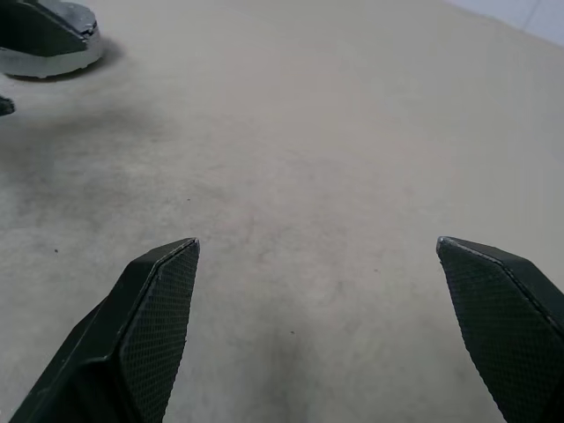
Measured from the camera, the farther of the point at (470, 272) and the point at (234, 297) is the point at (234, 297).
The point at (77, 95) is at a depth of 26.0 centimetres.
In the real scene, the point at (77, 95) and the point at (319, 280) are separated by 22.8 centimetres, point to point.
